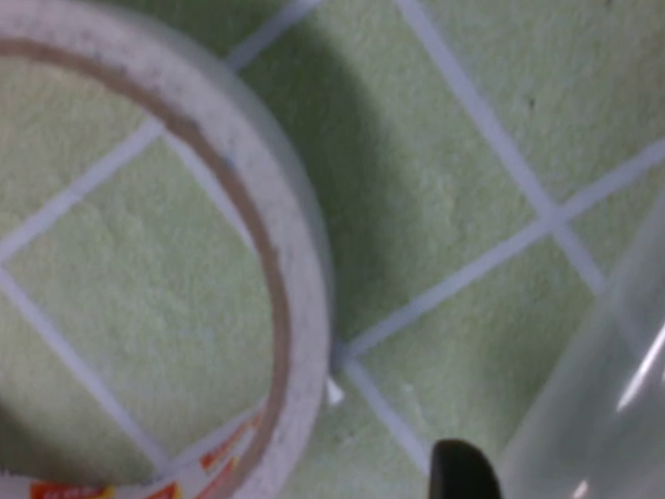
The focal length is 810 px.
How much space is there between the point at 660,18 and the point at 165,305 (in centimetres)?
9.1

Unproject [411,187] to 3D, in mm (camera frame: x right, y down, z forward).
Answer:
(13, -10, 136)

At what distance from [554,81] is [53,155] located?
82 mm

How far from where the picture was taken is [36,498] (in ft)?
0.484

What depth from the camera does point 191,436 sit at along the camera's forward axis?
145 mm

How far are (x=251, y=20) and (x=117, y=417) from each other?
7.5cm

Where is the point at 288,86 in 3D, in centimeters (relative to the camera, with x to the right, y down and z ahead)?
(-0.7, -2.6, 12.9)

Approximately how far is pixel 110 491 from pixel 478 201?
0.278 ft

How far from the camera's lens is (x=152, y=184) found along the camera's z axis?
136 mm

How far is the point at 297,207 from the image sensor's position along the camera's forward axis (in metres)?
0.109

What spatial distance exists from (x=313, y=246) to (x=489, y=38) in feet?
0.142

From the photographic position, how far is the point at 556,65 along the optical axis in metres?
0.127

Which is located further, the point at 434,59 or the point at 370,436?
the point at 370,436

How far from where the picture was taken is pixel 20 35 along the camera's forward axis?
10.5 cm

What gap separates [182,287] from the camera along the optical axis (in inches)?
5.58

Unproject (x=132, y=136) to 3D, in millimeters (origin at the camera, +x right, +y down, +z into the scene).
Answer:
(-33, -19, 133)

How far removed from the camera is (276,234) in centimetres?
11.1

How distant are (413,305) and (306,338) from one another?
2.9 centimetres

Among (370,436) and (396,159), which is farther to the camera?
(370,436)

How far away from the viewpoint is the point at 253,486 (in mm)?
132
